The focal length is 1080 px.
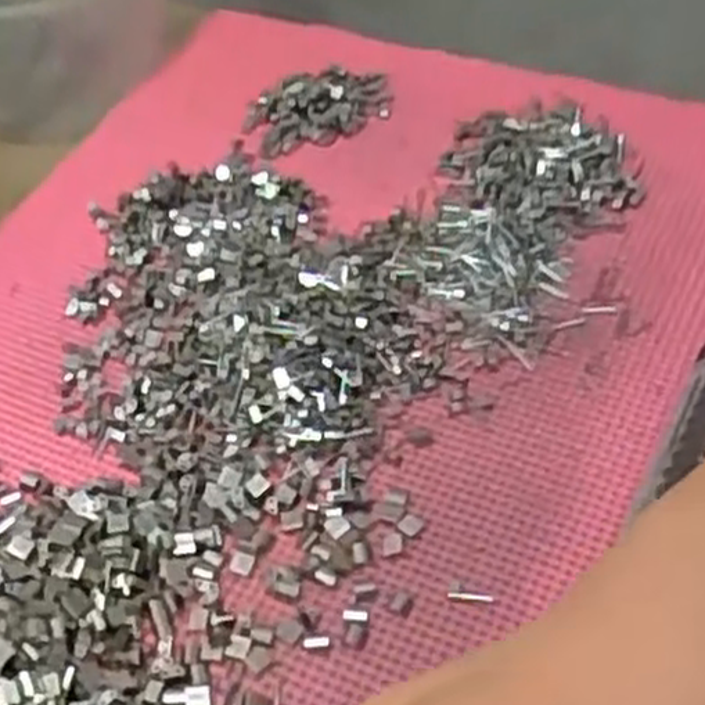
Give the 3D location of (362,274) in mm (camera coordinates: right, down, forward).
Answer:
(3, -26, 379)

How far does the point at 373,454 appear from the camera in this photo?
0.33m

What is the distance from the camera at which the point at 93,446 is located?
1.116 feet

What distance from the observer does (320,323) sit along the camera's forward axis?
35.5 cm

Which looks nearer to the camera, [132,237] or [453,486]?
[453,486]

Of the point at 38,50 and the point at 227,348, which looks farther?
the point at 38,50

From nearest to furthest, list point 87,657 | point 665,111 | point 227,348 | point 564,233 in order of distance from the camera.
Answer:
point 87,657 < point 227,348 < point 564,233 < point 665,111

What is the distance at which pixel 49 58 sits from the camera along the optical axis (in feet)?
1.66

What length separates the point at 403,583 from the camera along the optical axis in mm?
299

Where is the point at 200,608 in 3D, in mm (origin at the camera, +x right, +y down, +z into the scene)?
(-42, 71, 291)

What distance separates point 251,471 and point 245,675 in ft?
0.22

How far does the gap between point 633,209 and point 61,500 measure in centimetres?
23.1

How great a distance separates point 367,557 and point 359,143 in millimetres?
200

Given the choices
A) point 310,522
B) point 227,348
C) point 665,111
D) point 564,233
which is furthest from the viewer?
point 665,111

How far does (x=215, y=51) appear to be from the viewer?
50.4cm

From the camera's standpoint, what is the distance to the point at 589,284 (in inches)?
15.02

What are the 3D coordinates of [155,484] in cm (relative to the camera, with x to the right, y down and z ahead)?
(-6.0, 4.0, 32.4)

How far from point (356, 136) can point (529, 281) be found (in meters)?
0.11

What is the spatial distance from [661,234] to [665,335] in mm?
52

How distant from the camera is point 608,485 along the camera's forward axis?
0.32 meters

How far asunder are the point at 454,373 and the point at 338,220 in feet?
0.29

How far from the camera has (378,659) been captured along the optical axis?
28.3 cm

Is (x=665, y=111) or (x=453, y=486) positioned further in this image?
(x=665, y=111)
